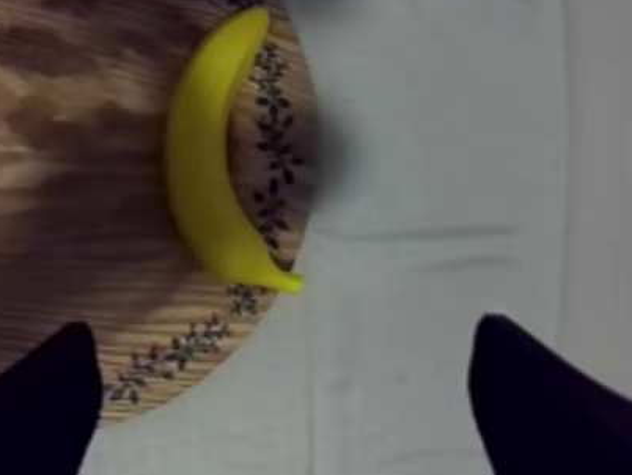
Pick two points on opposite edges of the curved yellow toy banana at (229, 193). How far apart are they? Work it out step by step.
Physical size ≈ 12.5 cm
Opposite edges: (209, 35), (241, 283)
Size in the image = sqrt((241 - 209)^2 + (283 - 35)^2) = 250 px
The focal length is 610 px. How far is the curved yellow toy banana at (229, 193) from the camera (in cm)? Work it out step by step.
Depth = focal length * physical size / size in the image = 610 * 12.5 / 250 = 30.5 cm
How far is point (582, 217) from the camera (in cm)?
41.7
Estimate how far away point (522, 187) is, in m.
0.40
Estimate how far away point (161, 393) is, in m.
0.32
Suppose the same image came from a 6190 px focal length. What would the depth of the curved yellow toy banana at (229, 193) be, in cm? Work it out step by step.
Depth = focal length * physical size / size in the image = 6190 * 12.5 / 250 = 309.5 cm
